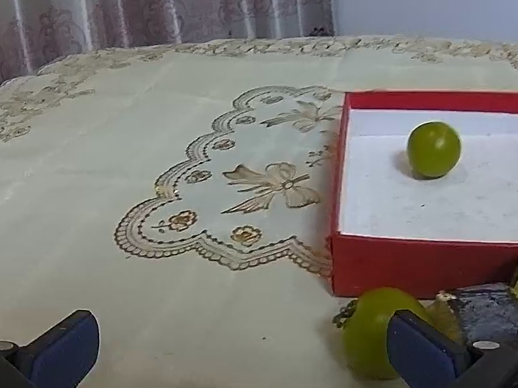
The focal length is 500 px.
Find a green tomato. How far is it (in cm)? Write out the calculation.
Pixel: (433, 147)
Endpoints: (433, 121), (433, 178)
Apparent size = 178 − 121 = 57 px
Physical size ≈ 3.5 cm
Distance = focal length × physical size ÷ apparent size = 500 × 3.5 ÷ 57 = 30.7 cm
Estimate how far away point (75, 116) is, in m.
0.491
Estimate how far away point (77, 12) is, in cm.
87.1
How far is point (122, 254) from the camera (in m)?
0.270
